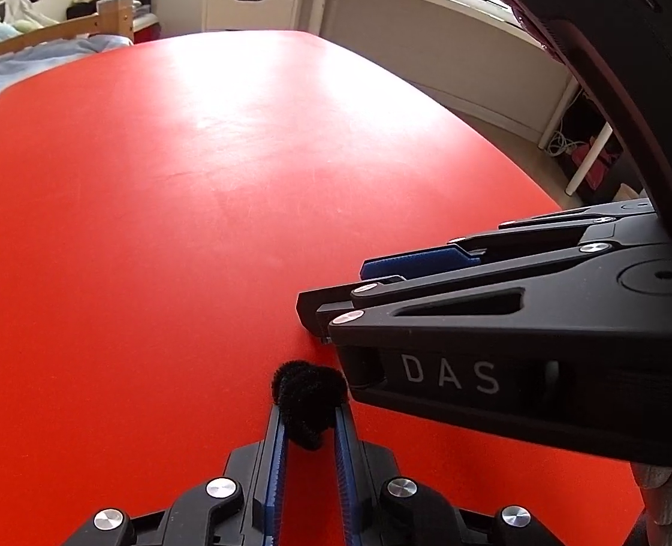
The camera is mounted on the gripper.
Q1. At what distance from the camera does point <391, 47> appear?
A: 0.856 metres B: 0.451 metres C: 1.623 metres D: 3.079 metres
A1. C

Q2. in the picture how much farther away point <435, 72> is than point <117, 53>
A: 6.012 metres B: 0.594 metres C: 1.285 metres D: 2.780 metres
A2. C

Q3. What's the depth of point <306, 468> in this frame?
A: 0.461 metres B: 0.116 metres C: 0.231 metres D: 0.920 metres
A3. B

Q4. Give me the range from the camera to point <216, 124>.
A: 0.128 metres B: 0.264 metres
A4. B

